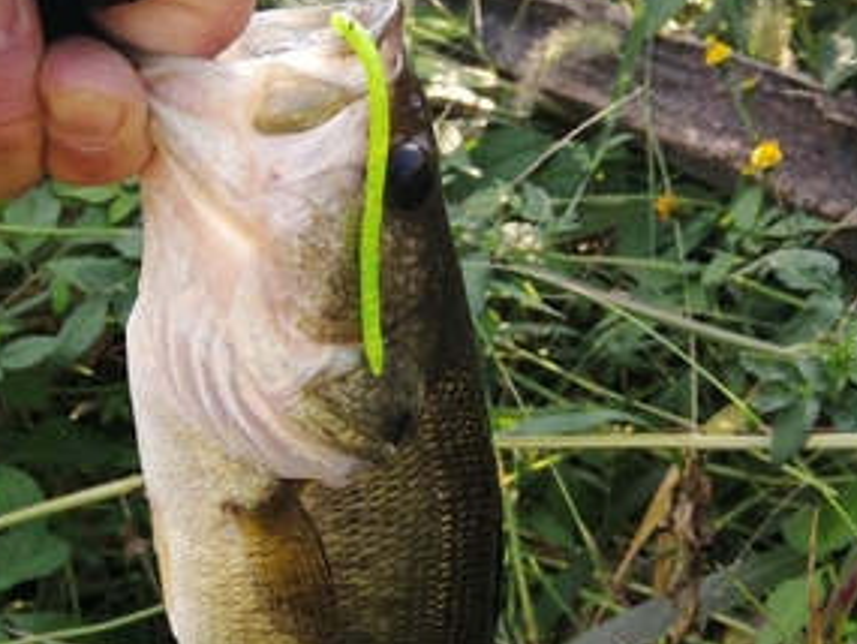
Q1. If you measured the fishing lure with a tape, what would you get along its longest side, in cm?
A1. 6.3 cm

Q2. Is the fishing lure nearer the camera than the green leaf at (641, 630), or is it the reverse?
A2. the fishing lure

